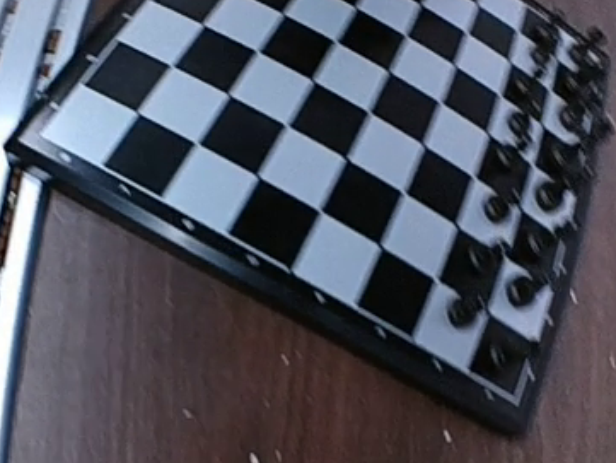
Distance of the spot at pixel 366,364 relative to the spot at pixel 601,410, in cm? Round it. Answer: 15
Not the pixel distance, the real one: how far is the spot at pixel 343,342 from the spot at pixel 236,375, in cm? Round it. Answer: 5
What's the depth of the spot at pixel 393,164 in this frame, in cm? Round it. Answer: 28
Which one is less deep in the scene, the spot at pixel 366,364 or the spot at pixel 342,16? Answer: spot at pixel 366,364
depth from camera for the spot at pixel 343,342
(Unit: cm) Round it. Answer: 25
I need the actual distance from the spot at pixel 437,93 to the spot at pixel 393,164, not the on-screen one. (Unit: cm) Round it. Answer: 6
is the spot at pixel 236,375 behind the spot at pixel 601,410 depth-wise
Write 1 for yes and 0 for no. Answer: 0
